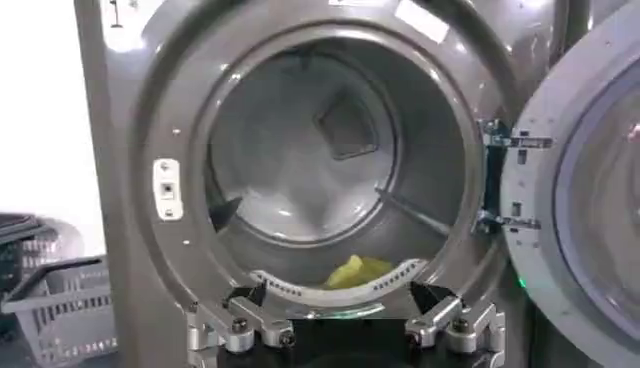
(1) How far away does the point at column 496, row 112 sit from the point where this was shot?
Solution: 223 mm
